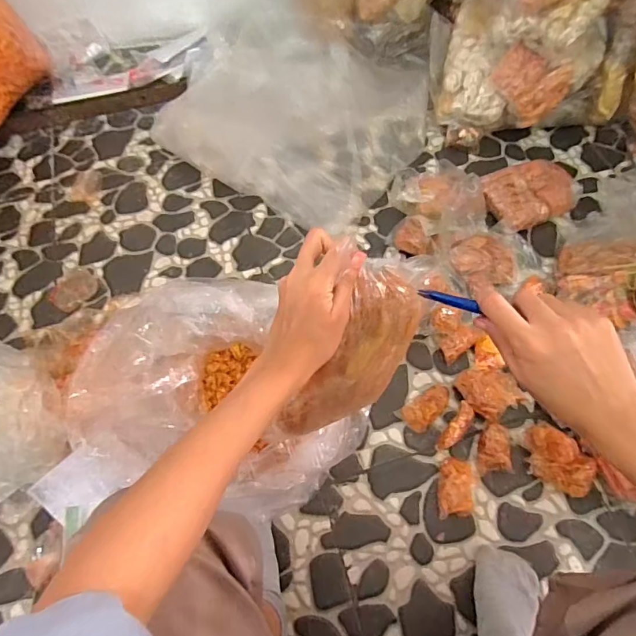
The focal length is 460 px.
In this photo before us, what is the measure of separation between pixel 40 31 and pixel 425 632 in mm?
1535

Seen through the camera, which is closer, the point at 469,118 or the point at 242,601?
the point at 242,601

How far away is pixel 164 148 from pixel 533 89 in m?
0.80

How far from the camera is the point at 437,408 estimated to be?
2.430ft

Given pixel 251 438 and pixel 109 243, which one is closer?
pixel 251 438

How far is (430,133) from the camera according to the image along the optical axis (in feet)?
3.44

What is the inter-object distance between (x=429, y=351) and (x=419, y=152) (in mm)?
467

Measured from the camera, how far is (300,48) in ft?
3.42

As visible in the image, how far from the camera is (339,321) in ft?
1.21

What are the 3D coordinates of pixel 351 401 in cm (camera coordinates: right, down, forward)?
(3.7, 9.2, 51.0)

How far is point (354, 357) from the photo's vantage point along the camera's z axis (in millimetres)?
438

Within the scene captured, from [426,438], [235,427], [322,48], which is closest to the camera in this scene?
[235,427]

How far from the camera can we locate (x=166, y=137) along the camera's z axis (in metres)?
1.03

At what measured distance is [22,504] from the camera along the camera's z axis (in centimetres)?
69.6

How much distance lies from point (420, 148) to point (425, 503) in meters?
0.73

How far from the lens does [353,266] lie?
1.193 feet

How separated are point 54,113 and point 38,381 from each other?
78.6 centimetres

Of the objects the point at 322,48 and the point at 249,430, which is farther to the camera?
the point at 322,48

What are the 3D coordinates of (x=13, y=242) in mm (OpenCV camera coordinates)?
(-627, -155, 963)

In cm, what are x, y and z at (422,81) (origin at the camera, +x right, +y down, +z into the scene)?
(22.9, -51.8, 100.6)

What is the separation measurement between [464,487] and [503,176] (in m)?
0.61

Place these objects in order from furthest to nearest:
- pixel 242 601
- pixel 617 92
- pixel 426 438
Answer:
pixel 617 92, pixel 426 438, pixel 242 601

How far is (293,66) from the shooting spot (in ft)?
3.40
